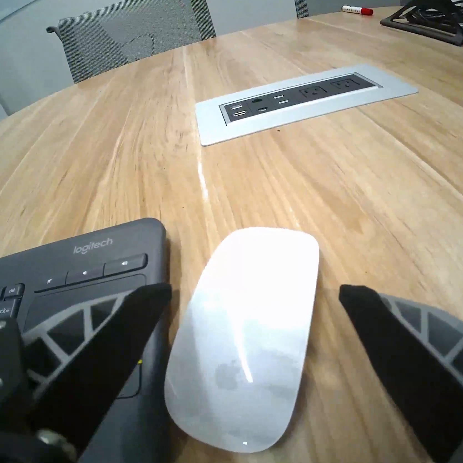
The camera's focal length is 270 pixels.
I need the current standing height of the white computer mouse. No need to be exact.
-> 2cm
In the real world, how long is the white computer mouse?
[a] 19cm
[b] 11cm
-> b
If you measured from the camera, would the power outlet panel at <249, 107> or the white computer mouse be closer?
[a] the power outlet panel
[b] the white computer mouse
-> b
